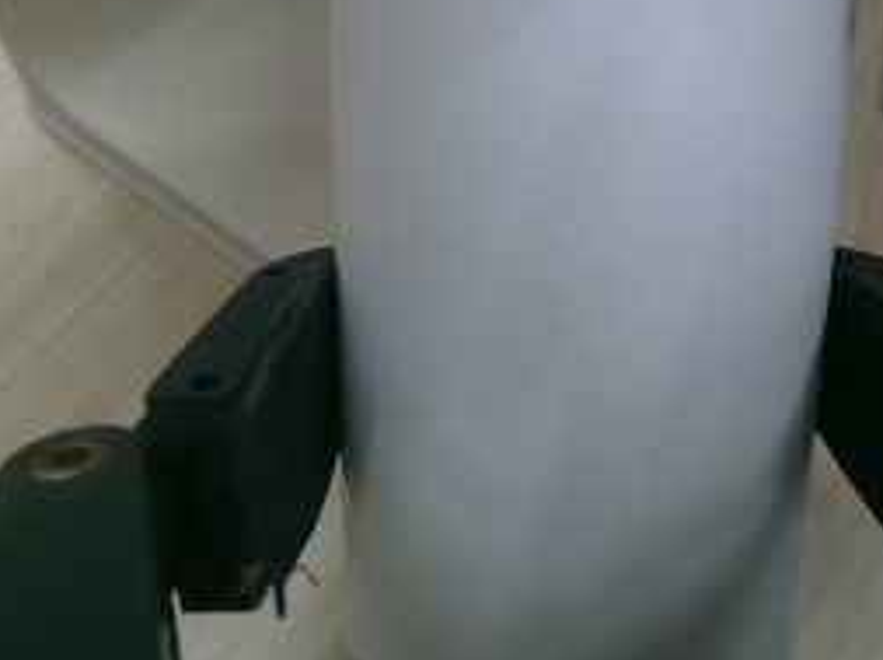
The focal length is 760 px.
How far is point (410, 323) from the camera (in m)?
0.073
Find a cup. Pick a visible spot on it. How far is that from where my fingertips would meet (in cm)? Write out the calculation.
Where the fingertips would meet: at (571, 302), depth ≈ 11.4 cm
Cup: at (588, 267), depth ≈ 6.7 cm
Ahead = object depth − fingertip depth = 6.7 − 11.4 = -4.7 cm
Right of the fingertips ≈ -0.2 cm
Down from the fingertips ≈ -0.6 cm
Distance = √(ahead² + right² + down²) = √((-4.7)² + (-0.2)² + (-0.6)²) = 4.7 cm
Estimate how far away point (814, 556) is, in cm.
13.8
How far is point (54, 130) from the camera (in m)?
0.169
